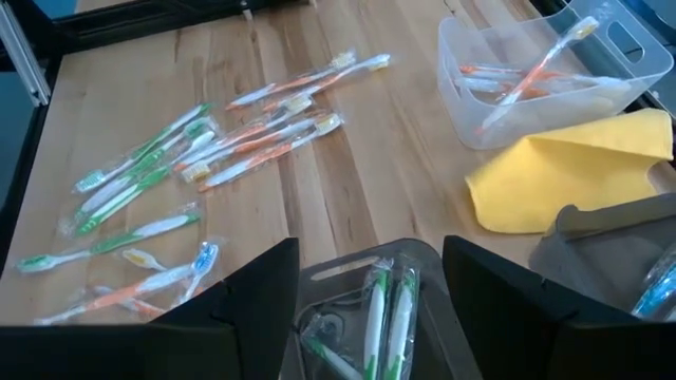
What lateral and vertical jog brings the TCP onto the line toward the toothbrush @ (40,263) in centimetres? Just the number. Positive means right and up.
[-33.2, -14.2]
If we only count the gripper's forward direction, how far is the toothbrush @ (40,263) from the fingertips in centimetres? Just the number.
21.1
